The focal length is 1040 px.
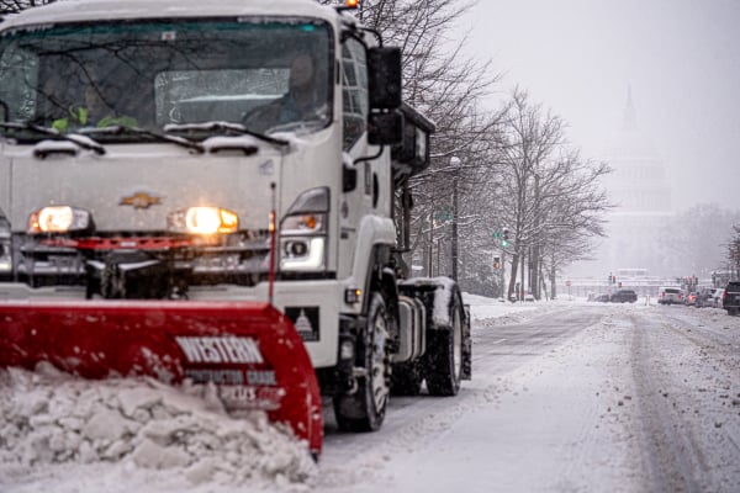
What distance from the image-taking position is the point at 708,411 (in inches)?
378

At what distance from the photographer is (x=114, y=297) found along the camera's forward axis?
6.05 meters

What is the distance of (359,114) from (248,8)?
1.07 m

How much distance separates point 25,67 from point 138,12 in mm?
870

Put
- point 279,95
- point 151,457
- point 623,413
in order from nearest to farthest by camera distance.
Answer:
point 151,457, point 279,95, point 623,413

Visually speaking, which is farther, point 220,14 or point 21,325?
point 220,14

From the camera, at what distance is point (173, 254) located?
6.21 m

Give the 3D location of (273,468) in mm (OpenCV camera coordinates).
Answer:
(-513, 1180, 5520)

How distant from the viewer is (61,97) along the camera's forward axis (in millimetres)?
6961

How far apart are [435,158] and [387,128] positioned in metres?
19.6

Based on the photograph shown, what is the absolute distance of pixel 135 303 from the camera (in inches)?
221

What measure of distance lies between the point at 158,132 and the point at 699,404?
616 centimetres

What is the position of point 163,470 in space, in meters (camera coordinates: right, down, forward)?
(-1.10, 1.19, 5.52)

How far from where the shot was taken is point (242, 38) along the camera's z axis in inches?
274

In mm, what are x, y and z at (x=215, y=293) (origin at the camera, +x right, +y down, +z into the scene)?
(-927, 284, 6234)

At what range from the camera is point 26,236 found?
6430 millimetres

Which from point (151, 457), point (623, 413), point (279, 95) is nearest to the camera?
point (151, 457)

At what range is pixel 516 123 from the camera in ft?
195

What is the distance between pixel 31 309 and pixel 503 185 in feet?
167

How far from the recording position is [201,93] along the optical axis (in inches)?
273

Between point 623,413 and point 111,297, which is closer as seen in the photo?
point 111,297

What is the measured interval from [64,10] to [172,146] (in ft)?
4.88

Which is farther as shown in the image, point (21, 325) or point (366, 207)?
point (366, 207)
